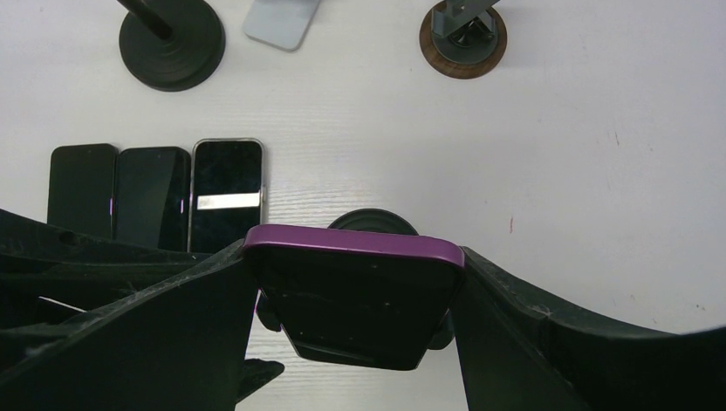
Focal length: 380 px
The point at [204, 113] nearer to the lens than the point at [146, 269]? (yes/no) no
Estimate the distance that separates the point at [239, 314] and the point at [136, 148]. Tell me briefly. ~34.5 cm
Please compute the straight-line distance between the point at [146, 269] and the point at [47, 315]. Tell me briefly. Best guess: 4.9 cm.
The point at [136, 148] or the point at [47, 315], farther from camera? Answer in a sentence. The more distant is the point at [136, 148].
